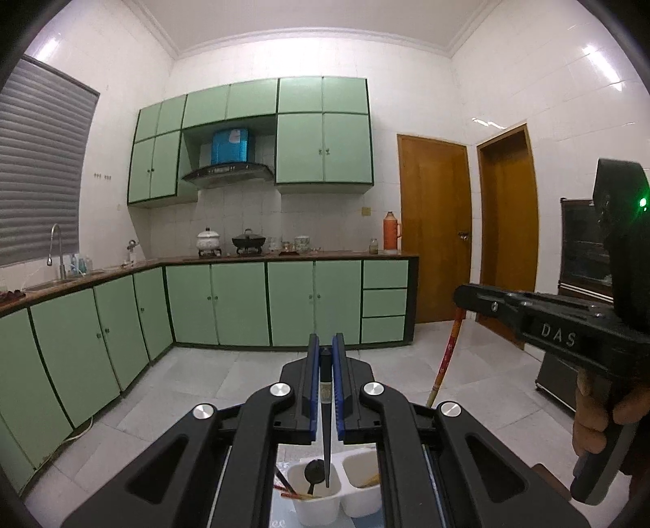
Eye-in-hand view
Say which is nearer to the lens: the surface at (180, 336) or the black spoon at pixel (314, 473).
the black spoon at pixel (314, 473)

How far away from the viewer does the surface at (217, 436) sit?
6 cm

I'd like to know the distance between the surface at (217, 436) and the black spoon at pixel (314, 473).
32 cm

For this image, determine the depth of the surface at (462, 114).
222 cm

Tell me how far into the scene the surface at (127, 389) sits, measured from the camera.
118 cm

